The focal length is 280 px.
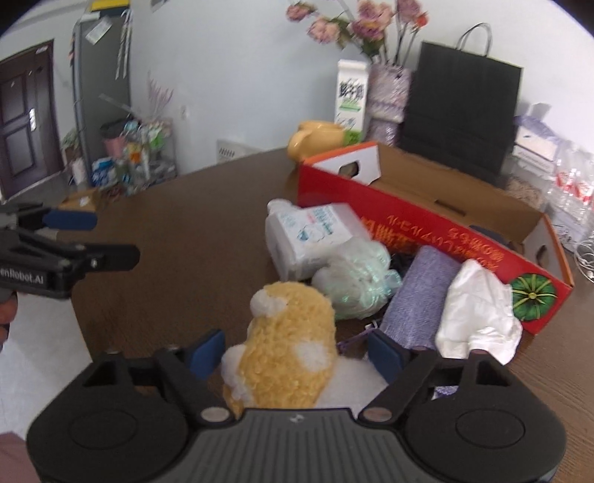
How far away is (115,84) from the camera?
1696mm

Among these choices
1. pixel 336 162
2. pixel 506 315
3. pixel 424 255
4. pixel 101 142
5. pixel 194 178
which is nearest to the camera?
pixel 506 315

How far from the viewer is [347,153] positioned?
37.1 cm

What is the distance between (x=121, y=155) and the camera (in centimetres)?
181.8

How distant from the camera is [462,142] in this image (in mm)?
487

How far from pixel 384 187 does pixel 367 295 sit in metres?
0.32

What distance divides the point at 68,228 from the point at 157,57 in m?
1.98

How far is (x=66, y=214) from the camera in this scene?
0.595 feet

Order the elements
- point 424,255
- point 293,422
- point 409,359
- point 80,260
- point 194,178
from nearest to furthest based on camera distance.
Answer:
point 293,422 < point 409,359 < point 80,260 < point 424,255 < point 194,178

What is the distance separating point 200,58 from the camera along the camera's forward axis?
3.511ft

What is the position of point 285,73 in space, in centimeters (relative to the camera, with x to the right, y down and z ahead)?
(-4.5, -70.7, 82.4)

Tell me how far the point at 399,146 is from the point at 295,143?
30.7cm

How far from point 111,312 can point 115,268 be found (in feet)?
0.28

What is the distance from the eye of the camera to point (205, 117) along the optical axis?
4.099 feet

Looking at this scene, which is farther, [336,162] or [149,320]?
[336,162]

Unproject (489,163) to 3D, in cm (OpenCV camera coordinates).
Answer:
(41.5, -22.6, 45.9)

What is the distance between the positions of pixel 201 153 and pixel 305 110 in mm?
821

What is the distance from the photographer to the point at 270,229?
25.0 cm

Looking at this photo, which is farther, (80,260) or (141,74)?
(141,74)

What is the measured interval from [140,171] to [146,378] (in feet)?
6.42

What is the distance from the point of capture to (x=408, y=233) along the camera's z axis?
25.6 cm

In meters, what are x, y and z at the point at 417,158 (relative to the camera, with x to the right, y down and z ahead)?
(0.202, -0.184, 0.408)

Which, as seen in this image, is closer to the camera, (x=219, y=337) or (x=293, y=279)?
(x=219, y=337)
